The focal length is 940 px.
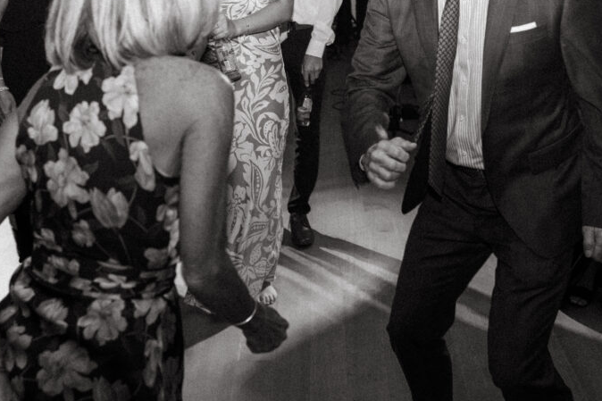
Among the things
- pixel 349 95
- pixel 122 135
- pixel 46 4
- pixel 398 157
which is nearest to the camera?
pixel 122 135

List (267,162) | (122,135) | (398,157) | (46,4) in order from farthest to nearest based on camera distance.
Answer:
(267,162) > (46,4) > (398,157) > (122,135)

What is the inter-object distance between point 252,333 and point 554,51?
0.89m

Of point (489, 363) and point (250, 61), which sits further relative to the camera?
point (250, 61)

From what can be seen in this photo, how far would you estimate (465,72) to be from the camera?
6.63 ft

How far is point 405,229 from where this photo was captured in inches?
175

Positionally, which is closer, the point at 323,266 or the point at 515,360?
the point at 515,360

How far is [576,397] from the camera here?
2.89 metres

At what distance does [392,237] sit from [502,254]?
224 centimetres

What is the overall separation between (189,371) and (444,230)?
1.24 m

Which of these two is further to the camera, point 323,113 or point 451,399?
point 323,113

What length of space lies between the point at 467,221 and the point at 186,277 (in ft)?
2.88

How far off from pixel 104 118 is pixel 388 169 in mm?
695

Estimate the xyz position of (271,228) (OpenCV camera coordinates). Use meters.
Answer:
(-0.11, 0.11, 3.59)

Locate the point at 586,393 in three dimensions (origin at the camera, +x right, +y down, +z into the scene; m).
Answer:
(0.87, 0.59, 2.91)

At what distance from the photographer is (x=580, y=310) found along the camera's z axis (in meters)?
3.51

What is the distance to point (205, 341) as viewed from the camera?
10.8ft

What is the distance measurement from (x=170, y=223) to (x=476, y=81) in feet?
2.81

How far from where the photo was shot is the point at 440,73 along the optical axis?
79.3 inches

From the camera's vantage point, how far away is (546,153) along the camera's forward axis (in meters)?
2.02

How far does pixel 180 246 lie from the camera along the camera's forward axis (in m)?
1.44

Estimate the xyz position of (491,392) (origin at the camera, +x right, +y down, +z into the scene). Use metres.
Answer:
(0.59, 0.59, 2.92)

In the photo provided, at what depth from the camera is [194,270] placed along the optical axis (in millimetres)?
1444
